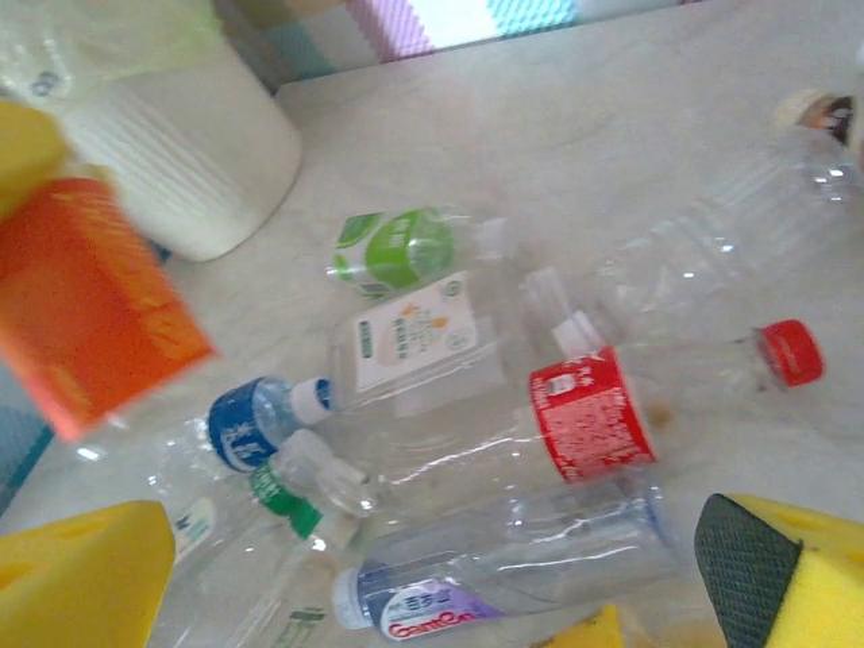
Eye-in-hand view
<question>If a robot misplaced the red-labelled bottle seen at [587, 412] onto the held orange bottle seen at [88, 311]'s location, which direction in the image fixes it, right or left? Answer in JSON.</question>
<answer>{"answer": "right"}</answer>
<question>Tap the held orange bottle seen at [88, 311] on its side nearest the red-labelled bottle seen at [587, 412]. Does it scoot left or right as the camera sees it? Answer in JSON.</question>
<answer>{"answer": "left"}</answer>
